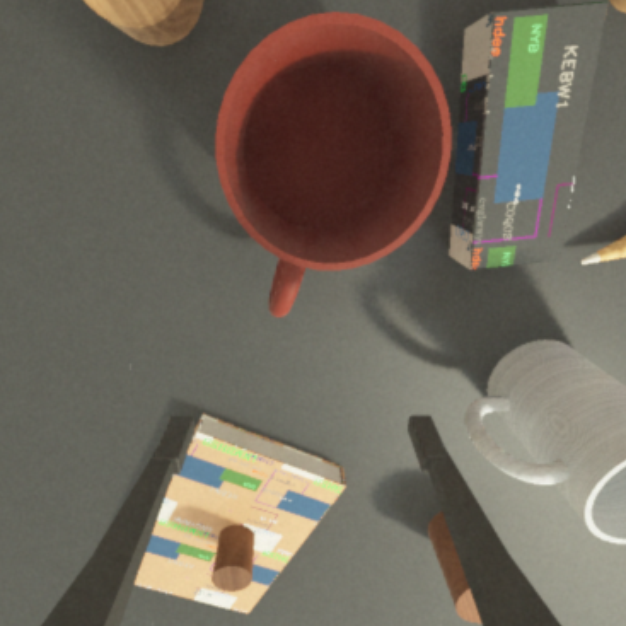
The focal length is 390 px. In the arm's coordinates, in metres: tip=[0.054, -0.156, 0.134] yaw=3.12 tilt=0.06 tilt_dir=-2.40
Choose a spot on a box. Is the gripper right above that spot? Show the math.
Box: pixel (522, 130)
Spot straight below the gripper: (294, 310)
Error right in the image ≈ 0.109 m
Error up in the image ≈ 0.104 m
Image right, in the arm's axes = (cos(yaw), sin(yaw)) = (cos(3.12), sin(3.12)) = (-1.000, 0.022)
Image up, in the arm's axes = (-sin(yaw), cos(yaw)) = (-0.022, -1.000)
Move = error right * image right + error up * image up = 0.109 * (-1.000, 0.022) + 0.104 * (-0.022, -1.000) = (-0.111, -0.102) m
New position = tip + move = (0.054, -0.156) + (-0.111, -0.102) = (-0.057, -0.258) m
Distance to move = sqrt((-0.111)^2 + (-0.102)^2) = 0.151 m
Lined up (within 0.02 m)? 0.151 >= 0.02, so no
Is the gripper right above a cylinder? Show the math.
Cylinder: pixel (234, 558)
Spot straight below the gripper: (294, 310)
Error right in the image ≈ -0.045 m
Error up in the image ≈ -0.171 m
Image right, in the arm's axes = (cos(yaw), sin(yaw)) = (cos(3.12), sin(3.12)) = (-1.000, 0.022)
Image up, in the arm's axes = (-sin(yaw), cos(yaw)) = (-0.022, -1.000)
Move = error right * image right + error up * image up = -0.045 * (-1.000, 0.022) + (-0.171) * (-0.022, -1.000) = (0.049, 0.170) m
New position = tip + move = (0.054, -0.156) + (0.049, 0.170) = (0.103, 0.014) m
Distance to move = sqrt(0.049^2 + 0.170^2) = 0.177 m
Lined up (within 0.02 m)? 0.177 >= 0.02, so no
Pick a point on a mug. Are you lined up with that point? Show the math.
Mug: pixel (331, 145)
Spot straight below the gripper: (294, 310)
Error right in the image ≈ 0.021 m
Error up in the image ≈ 0.097 m
Image right, in the arm's axes = (cos(yaw), sin(yaw)) = (cos(3.12), sin(3.12)) = (-1.000, 0.022)
Image up, in the arm's axes = (-sin(yaw), cos(yaw)) = (-0.022, -1.000)
Move = error right * image right + error up * image up = 0.021 * (-1.000, 0.022) + 0.097 * (-0.022, -1.000) = (-0.023, -0.097) m
New position = tip + move = (0.054, -0.156) + (-0.023, -0.097) = (0.031, -0.253) m
Distance to move = sqrt((-0.023)^2 + (-0.097)^2) = 0.100 m
Lined up (within 0.02 m)? 0.100 >= 0.02, so no
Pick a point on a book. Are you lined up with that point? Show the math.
Book: pixel (236, 495)
Spot straight below the gripper: (294, 310)
Error right in the image ≈ -0.045 m
Error up in the image ≈ -0.140 m
Image right, in the arm's axes = (cos(yaw), sin(yaw)) = (cos(3.12), sin(3.12)) = (-1.000, 0.022)
Image up, in the arm's axes = (-sin(yaw), cos(yaw)) = (-0.022, -1.000)
Move = error right * image right + error up * image up = -0.045 * (-1.000, 0.022) + (-0.140) * (-0.022, -1.000) = (0.048, 0.139) m
New position = tip + move = (0.054, -0.156) + (0.048, 0.139) = (0.102, -0.017) m
Distance to move = sqrt(0.048^2 + 0.139^2) = 0.147 m
Lined up (within 0.02 m)? 0.147 >= 0.02, so no
